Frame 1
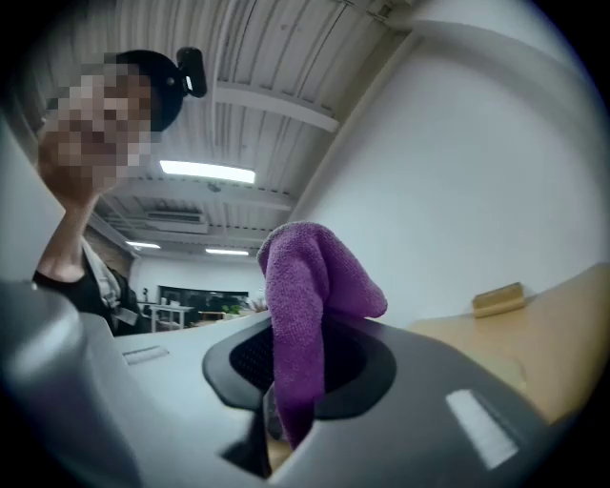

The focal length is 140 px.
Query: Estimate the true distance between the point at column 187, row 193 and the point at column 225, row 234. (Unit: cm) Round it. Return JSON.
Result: {"answer_cm": 162}
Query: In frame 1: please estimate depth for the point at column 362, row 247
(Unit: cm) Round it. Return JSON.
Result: {"answer_cm": 112}
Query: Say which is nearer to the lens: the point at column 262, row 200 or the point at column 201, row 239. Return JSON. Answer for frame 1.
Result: {"answer": "point at column 262, row 200"}
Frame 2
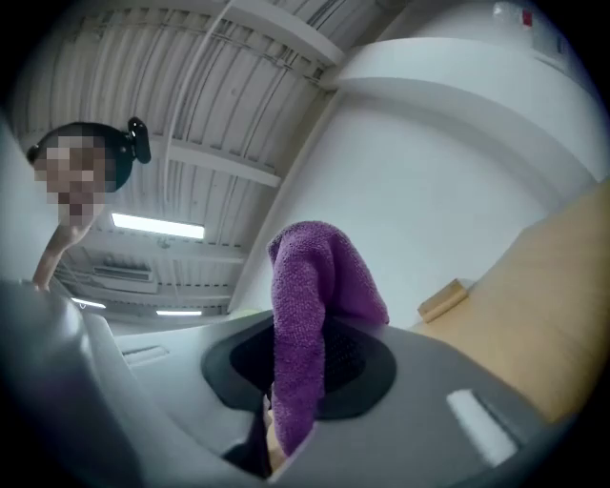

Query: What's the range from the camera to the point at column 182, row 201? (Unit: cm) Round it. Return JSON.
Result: {"answer_cm": 157}
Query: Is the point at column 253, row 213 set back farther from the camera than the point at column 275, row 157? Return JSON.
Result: {"answer": true}
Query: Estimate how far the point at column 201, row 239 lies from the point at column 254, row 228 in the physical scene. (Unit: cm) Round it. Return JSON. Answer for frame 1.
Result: {"answer_cm": 167}
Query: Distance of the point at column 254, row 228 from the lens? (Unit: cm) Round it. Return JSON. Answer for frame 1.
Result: {"answer_cm": 362}
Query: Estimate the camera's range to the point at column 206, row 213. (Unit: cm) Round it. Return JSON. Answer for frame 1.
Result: {"answer_cm": 282}
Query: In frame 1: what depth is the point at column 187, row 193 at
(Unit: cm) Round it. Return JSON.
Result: {"answer_cm": 195}
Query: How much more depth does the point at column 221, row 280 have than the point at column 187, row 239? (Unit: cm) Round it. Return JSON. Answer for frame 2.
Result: {"answer_cm": 108}
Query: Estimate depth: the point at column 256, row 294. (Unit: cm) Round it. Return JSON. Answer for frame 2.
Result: {"answer_cm": 218}
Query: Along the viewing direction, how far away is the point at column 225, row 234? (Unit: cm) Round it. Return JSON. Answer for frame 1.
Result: {"answer_cm": 342}
